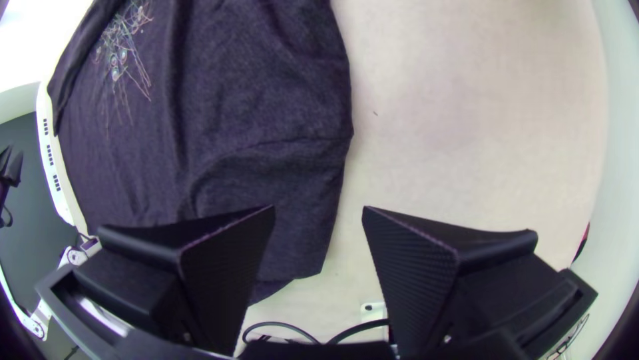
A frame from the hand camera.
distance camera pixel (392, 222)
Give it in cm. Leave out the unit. 7.4
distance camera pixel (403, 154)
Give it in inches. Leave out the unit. 5.8
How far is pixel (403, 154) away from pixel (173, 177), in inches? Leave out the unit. 8.1
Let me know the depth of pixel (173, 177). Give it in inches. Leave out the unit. 7.5
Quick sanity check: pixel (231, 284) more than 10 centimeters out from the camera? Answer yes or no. No
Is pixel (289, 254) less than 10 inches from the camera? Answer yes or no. Yes
